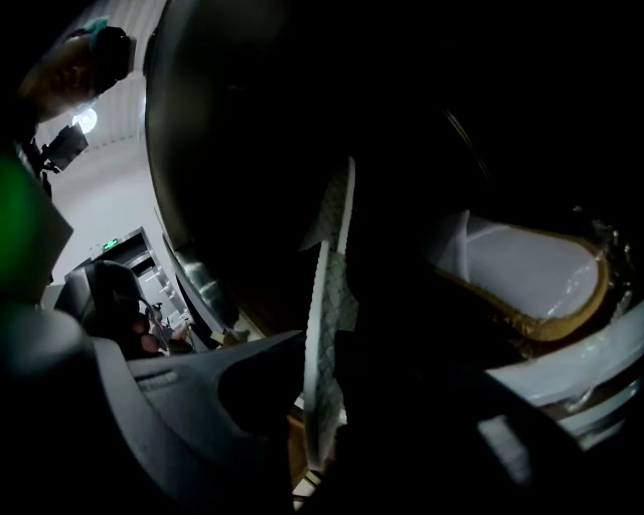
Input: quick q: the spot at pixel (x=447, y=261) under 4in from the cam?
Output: nope
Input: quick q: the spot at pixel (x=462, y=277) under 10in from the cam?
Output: yep
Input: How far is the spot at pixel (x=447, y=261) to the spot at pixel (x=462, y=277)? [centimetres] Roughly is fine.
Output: ~3cm
